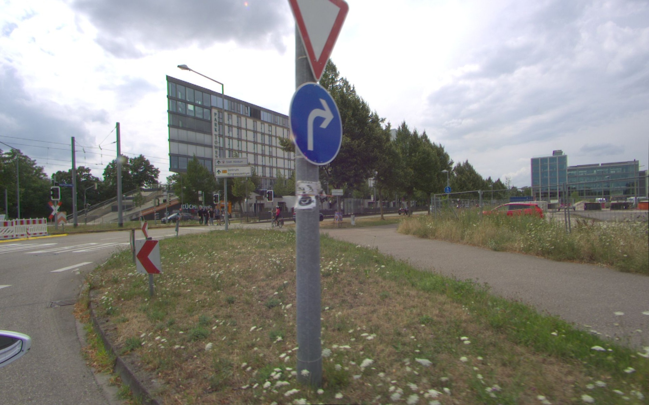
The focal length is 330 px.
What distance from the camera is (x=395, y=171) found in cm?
4225

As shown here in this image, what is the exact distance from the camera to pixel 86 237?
758 inches

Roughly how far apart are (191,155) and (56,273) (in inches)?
2800

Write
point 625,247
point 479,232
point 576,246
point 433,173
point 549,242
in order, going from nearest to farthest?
point 625,247 < point 576,246 < point 549,242 < point 479,232 < point 433,173

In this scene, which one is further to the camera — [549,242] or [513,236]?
[513,236]

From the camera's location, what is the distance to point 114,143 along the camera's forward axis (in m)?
28.9

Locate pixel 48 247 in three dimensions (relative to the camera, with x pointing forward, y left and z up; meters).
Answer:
(13.74, 11.44, -1.55)

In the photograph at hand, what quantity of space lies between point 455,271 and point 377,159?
67.6ft

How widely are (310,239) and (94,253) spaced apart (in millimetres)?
7898

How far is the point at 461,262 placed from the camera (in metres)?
8.58

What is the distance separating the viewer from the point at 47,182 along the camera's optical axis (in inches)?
3023

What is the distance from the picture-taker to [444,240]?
13.6 metres

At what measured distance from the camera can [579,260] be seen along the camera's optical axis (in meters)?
7.92

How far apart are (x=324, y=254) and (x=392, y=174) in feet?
101

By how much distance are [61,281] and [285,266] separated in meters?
4.70

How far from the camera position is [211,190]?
58.7 m

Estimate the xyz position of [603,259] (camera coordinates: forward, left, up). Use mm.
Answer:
(7479, -6285, -1095)

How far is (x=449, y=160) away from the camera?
183 feet

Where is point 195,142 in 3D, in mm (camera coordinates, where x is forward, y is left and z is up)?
(74676, 29126, 14281)

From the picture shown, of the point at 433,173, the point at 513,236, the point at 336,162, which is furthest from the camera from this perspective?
the point at 433,173

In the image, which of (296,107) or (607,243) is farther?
(607,243)

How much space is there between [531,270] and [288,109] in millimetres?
7362

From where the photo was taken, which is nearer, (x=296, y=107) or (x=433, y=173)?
(x=296, y=107)
